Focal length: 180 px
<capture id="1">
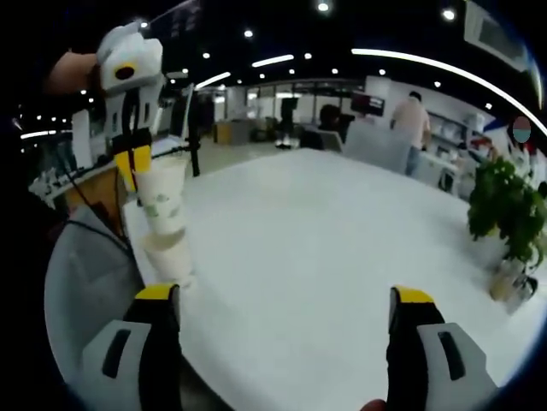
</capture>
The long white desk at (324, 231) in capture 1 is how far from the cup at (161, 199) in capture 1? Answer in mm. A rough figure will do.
348 millimetres.
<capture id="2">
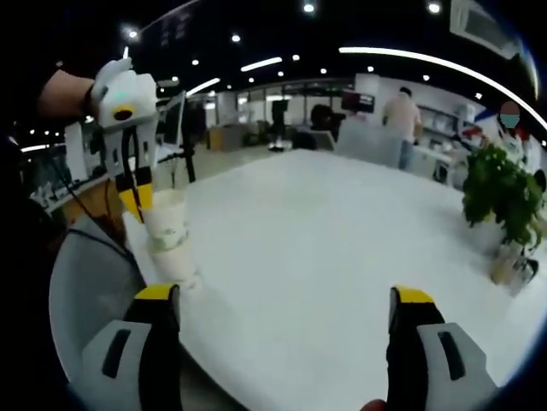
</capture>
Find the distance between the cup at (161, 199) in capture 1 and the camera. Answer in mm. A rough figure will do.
161 millimetres.
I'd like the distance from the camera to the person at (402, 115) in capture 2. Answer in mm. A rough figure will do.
1713 millimetres.
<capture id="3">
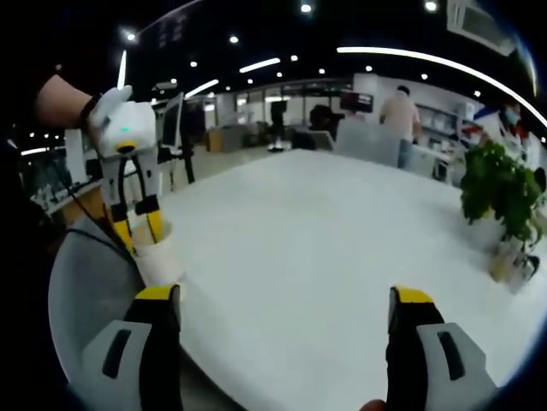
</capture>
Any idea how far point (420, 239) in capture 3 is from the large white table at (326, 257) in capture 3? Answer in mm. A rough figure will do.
268 millimetres.
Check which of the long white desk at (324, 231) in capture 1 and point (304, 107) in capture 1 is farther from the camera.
Point (304, 107) in capture 1.
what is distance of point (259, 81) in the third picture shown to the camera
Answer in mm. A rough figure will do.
4873 millimetres.
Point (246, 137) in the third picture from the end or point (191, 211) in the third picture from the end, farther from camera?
Point (246, 137) in the third picture from the end.
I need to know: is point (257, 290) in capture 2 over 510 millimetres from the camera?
Nope.
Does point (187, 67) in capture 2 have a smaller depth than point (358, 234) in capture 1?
Nope.
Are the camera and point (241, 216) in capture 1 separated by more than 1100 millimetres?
Nope.
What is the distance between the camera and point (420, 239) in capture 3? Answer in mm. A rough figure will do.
356 millimetres.
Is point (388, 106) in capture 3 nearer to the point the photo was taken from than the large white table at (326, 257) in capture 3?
Nope.
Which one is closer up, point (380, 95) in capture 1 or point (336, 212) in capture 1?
Point (336, 212) in capture 1.
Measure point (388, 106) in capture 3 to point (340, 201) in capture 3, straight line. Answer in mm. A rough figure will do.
2194 millimetres.
